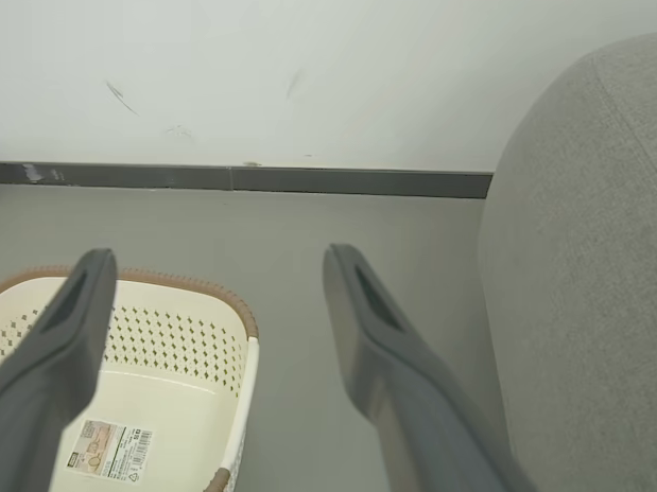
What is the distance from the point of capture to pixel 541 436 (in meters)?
0.37

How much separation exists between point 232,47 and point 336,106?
0.16m

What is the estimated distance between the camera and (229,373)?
1.800 feet

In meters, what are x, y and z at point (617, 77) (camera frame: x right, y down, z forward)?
(0.188, -0.113, 0.405)

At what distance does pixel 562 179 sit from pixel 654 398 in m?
0.17

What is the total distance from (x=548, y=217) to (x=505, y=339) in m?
0.11

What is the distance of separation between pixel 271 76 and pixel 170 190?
267 millimetres

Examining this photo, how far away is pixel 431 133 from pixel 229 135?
27.6cm

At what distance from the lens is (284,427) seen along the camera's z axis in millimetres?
557

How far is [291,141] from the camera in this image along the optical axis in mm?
776

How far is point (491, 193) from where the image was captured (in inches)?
22.39

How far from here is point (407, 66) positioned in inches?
27.34

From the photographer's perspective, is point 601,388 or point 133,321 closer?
point 601,388

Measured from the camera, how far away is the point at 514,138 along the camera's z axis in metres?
0.53

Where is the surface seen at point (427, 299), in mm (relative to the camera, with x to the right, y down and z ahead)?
(117, 66, 702)

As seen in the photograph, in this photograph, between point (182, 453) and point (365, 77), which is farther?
point (365, 77)

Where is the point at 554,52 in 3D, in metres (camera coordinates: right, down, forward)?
(0.254, -0.224, 0.684)

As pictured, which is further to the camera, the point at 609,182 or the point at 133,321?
the point at 133,321

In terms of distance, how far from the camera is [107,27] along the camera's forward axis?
0.65 meters

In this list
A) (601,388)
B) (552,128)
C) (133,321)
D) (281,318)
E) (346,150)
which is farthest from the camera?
(346,150)

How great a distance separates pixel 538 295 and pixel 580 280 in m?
0.05

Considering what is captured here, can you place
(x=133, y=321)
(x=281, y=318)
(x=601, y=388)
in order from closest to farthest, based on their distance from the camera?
(x=601, y=388) → (x=133, y=321) → (x=281, y=318)

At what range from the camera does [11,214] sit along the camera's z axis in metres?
0.79
